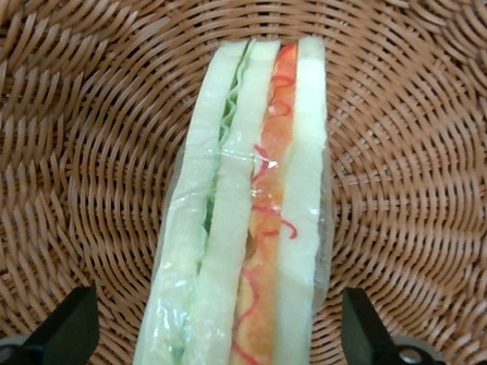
Q: in the end effector's frame, how should the end effector translate to align with the basket at pixel <447, 111>? I need it in mm.
right 104 millimetres; up 68 millimetres
fingertips to the basket at pixel <447, 111>, forward component along the gripper's axis only? I need it in mm.
49 millimetres
